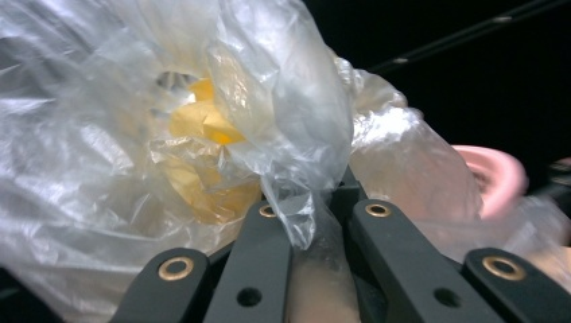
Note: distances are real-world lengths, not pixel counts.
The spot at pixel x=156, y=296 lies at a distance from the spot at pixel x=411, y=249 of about 51 millimeters.
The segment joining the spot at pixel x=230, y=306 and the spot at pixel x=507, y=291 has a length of 50 millimeters.
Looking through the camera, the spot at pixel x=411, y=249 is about 62 millimeters away.
